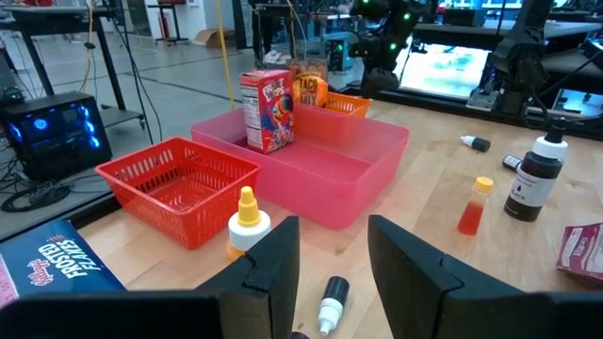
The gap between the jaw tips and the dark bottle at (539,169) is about 32.2 centimeters.
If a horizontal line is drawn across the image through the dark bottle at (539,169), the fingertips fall below it.
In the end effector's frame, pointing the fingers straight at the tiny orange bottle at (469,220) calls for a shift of 16.7 centimeters to the right and 10.5 centimeters down.
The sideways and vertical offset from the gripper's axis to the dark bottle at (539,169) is 24.1 centimeters to the right and 5.2 centimeters down.
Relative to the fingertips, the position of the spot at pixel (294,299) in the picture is lower.
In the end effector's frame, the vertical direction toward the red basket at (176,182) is down.
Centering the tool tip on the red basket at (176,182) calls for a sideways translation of 18.2 centimeters to the left.
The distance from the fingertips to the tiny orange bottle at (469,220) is 27.6 centimeters.
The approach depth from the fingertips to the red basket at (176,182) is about 28.3 centimeters.
